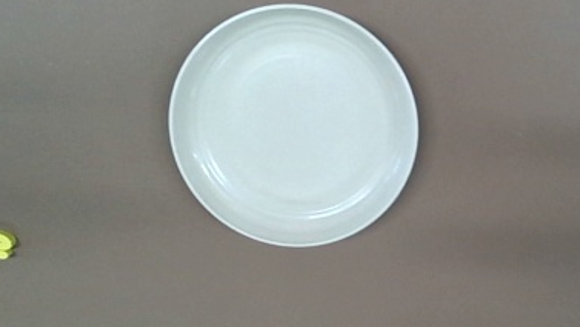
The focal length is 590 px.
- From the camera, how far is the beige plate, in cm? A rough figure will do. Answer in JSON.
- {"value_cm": 49}
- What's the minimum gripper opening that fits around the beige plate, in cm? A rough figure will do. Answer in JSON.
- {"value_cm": 20}
